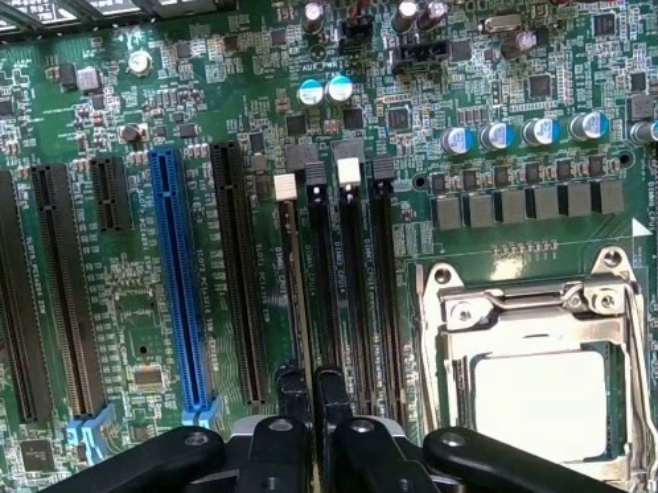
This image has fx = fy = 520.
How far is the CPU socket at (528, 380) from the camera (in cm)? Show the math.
Real span ≈ 7.4 cm
Opposite edges: (423, 390), (647, 369)
Span in the image = sqrt((647 - 423)^2 + (390 - 369)^2) = 225 px
Distance from the camera = focal length * real span / span in the image = 520 * 7.4 / 225 = 17.1 cm
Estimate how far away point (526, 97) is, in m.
0.166
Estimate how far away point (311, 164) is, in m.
0.157
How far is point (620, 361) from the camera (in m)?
0.172
